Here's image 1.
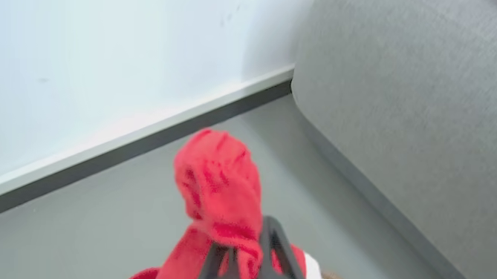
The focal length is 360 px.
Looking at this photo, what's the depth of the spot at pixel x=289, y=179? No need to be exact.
65 centimetres
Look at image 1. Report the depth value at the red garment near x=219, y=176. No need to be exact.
9 centimetres
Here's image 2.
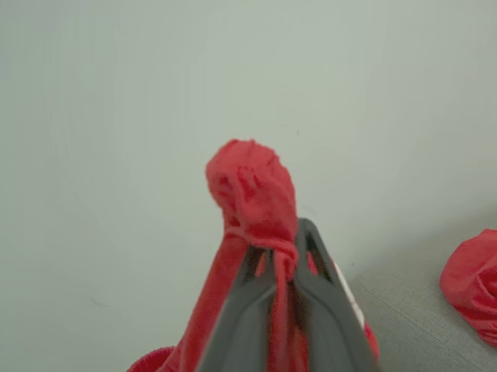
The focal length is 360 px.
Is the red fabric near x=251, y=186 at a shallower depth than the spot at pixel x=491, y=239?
yes
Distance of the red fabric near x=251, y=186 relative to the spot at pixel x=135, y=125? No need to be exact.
52 centimetres
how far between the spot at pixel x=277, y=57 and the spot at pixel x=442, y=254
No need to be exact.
50 centimetres
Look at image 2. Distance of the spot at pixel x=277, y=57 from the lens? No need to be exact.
64 centimetres
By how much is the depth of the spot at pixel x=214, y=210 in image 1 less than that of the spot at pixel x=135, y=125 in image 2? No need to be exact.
48 centimetres
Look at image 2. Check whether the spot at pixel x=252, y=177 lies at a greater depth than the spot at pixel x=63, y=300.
no
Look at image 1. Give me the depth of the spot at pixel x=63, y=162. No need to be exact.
57 centimetres
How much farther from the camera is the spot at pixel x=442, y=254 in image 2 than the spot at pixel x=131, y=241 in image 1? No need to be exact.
13 centimetres
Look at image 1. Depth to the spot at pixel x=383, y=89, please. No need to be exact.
44 centimetres
